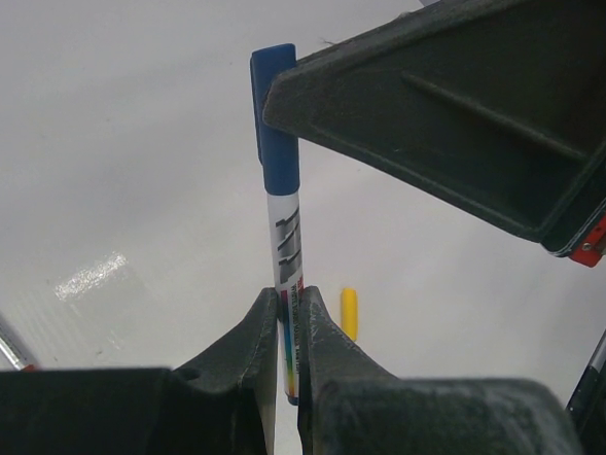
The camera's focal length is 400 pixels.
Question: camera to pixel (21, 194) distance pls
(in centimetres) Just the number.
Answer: 27.5

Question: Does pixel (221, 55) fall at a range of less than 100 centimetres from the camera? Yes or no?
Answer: yes

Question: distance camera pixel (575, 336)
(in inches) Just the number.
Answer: 16.2

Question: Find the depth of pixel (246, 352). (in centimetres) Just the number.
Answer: 8.6

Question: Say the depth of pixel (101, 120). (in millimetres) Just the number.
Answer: 318

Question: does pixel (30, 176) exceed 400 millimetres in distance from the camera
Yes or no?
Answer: no

